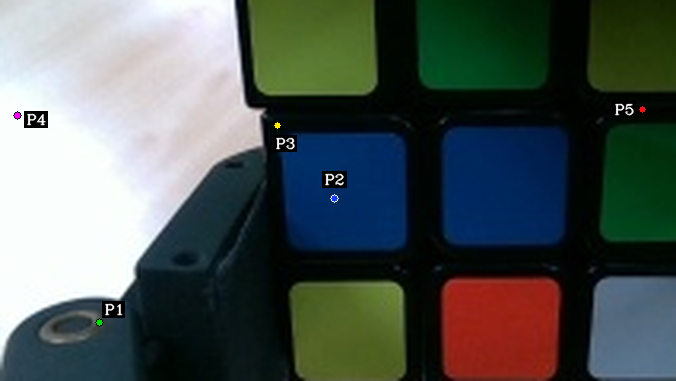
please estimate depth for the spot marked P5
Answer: 7.7 cm
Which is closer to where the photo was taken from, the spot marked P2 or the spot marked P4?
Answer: the spot marked P2
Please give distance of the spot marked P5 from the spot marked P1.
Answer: 6.4 cm
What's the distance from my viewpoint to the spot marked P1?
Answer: 7.4 cm
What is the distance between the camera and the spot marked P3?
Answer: 8.6 cm
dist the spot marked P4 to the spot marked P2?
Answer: 30.2 cm
